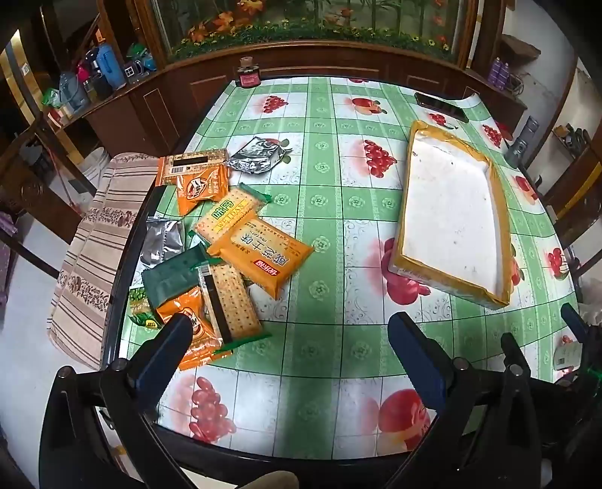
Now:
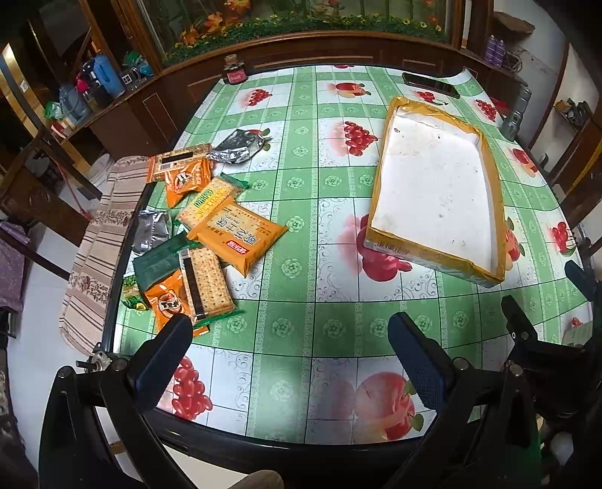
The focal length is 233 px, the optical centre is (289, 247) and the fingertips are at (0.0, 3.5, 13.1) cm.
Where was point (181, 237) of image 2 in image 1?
[198, 250]
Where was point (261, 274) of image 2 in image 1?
[287, 296]
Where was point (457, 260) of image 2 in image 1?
[473, 287]
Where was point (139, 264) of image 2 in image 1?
[149, 277]
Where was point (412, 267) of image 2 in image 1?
[430, 291]
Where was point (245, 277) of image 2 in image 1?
[273, 299]
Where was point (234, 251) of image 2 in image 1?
[264, 271]
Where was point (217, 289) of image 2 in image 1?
[244, 311]
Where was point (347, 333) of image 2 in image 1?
[373, 355]
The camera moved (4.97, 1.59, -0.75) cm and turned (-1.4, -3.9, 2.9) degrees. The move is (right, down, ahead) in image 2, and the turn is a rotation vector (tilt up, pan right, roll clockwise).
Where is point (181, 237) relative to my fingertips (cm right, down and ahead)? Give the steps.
In image 1: (198, 250)
Lens distortion: too large to triangulate
Depth by eye ≈ 28.3 cm
Right of the camera ≈ -14.2 cm
Down from the camera ≈ -1.3 cm
From the fingertips = (right, down, depth) - fingertips = (-14.2, -1.3, 28.3) - (0.0, 3.5, 13.1) = (-14.2, -4.8, 15.2) cm
Between the fingers? no
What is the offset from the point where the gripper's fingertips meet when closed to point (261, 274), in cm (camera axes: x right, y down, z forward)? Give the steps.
In image 1: (287, 296)
Lens distortion: small
Without the rotation = (287, 296) rotated by (1.4, 3.9, -2.9) degrees = (305, 290)
Parallax in x = 305 - 261 = 44 px
Pixels from centre = 305 - 289 = 16 px
Depth = (focal length * move right - pixels from centre * move ahead) / parallax = (233 * 4.97 - 16 * (-0.75)) / 44 = (1158.01 - (-12)) / 44 = 1170.01 / 44 = 26.6 cm
Right of the camera ≈ -3.3 cm
Down from the camera ≈ 3.2 cm
From the fingertips = (right, down, depth) - fingertips = (-3.3, 3.2, 26.6) - (0.0, 3.5, 13.1) = (-3.3, -0.3, 13.5) cm
Between the fingers? no
